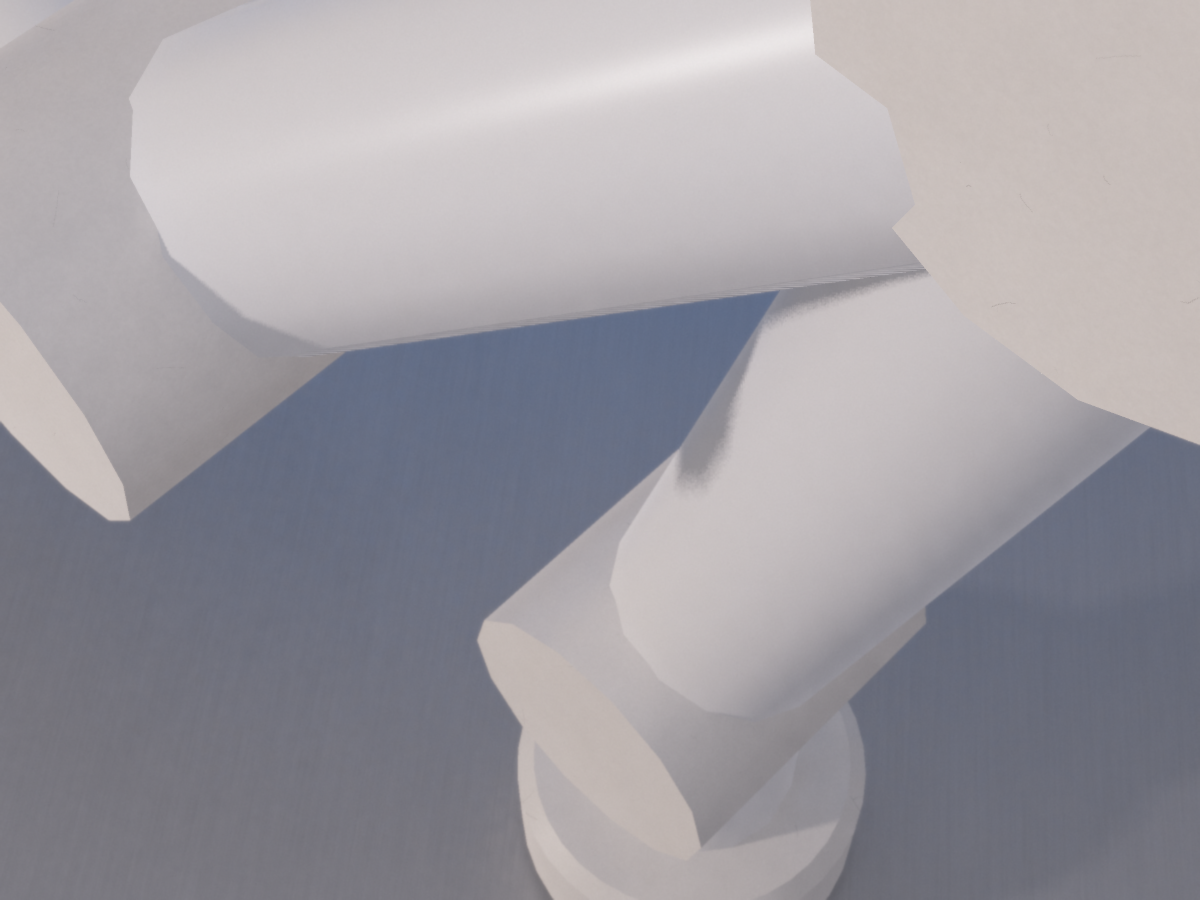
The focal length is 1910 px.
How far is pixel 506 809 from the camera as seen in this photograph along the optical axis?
485mm

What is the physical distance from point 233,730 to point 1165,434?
0.271 m

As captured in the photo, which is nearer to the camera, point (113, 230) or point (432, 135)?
point (432, 135)

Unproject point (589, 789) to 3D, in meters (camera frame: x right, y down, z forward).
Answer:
(-0.002, 0.072, 0.407)

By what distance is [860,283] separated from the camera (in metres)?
0.227

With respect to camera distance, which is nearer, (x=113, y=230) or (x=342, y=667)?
(x=113, y=230)

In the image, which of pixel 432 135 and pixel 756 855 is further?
pixel 756 855

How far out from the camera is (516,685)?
397mm

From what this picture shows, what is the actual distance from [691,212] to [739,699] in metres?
0.169

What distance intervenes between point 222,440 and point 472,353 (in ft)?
0.947

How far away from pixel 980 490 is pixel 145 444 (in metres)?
0.110

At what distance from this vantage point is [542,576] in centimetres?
38.6

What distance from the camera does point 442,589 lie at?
51.8 cm

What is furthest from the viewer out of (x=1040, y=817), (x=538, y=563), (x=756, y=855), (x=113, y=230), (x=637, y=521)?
(x=538, y=563)

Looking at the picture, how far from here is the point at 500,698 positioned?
50.1 centimetres

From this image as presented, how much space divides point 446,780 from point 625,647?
0.467ft

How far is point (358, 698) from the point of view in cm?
50.1

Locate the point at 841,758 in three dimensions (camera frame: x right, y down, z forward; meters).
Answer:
(0.057, 0.073, 0.454)

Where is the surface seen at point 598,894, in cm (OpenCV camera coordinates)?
(0.0, 10.2, 44.0)

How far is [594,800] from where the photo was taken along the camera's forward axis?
410 millimetres

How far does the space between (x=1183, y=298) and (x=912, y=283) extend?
0.173 ft

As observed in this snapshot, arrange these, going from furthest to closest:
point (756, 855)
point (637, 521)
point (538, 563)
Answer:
point (538, 563) > point (756, 855) > point (637, 521)

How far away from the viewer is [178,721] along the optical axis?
49.8cm
